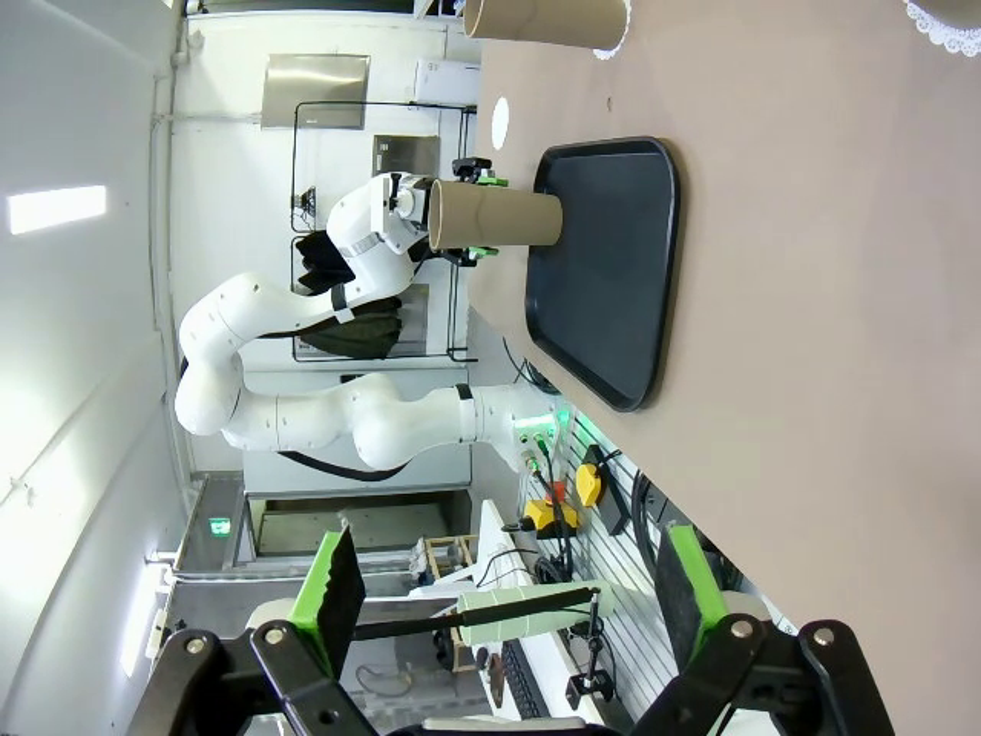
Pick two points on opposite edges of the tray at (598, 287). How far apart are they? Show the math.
Physical span ≈ 26.5 cm
Edge pixels: (591, 388), (611, 140)
Span in pixels = sqrt((611 - 591)^2 + (388 - 140)^2) = 249 px
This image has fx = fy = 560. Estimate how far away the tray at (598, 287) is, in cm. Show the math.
Distance from the camera = focal length * physical span / span in pixels = 560 * 26.5 / 249 = 59.6 cm
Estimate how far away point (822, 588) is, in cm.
29.3
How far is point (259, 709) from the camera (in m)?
0.097
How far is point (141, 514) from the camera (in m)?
3.191
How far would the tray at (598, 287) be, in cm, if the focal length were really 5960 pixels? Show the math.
Distance from the camera = focal length * physical span / span in pixels = 5960 * 26.5 / 249 = 634.3 cm
